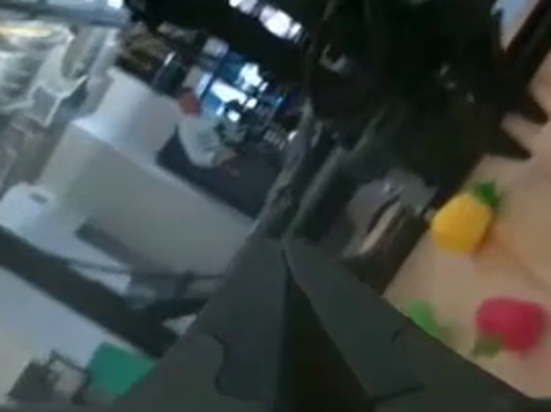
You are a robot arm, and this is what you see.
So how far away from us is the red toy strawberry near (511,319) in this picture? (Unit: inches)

Approximately 17.8 in

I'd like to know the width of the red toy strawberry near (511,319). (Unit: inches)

Approximately 1.8 in

